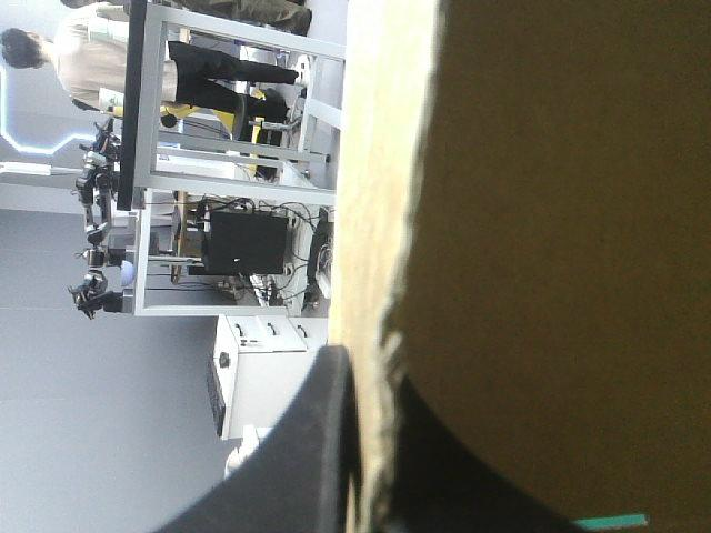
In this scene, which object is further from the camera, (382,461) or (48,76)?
(48,76)

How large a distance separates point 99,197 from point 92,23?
0.871 meters

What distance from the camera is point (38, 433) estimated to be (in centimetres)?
269.6

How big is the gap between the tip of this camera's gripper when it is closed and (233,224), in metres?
3.441

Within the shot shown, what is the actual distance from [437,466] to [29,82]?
15.614 ft

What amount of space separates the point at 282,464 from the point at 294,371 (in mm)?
2551

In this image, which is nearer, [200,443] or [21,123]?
[200,443]

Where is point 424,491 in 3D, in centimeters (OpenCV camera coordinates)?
(0.9, 3.0, 6.6)

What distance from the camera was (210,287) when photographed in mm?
3835

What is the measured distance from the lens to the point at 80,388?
2981 mm

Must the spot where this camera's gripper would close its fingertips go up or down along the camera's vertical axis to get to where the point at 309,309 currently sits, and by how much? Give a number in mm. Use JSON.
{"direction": "down", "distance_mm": 411}

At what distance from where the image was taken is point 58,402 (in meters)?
2.871

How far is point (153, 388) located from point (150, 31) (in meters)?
1.999

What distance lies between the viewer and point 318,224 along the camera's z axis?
3441mm

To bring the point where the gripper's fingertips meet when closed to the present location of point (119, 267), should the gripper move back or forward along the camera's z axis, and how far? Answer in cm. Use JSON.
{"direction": "forward", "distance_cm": 311.5}

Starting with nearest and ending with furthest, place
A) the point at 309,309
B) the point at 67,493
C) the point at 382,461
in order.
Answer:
1. the point at 382,461
2. the point at 67,493
3. the point at 309,309

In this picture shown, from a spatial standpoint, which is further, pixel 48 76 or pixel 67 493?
pixel 48 76

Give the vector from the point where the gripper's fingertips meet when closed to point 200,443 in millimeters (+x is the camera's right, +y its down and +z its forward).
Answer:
(-789, 1037, 2773)

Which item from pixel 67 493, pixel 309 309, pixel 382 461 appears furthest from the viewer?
pixel 309 309

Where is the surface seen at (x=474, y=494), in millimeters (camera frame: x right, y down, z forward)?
(14, 30, 65)

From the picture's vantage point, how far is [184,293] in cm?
364.4

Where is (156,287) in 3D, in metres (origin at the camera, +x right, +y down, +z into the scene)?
(-1.273, 0.311, 3.602)

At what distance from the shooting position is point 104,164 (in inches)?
115.18

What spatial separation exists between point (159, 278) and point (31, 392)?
1.046 meters

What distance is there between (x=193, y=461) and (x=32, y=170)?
2.646 metres

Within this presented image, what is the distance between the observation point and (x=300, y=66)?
389.2cm

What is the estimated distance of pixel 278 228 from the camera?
140.98 inches
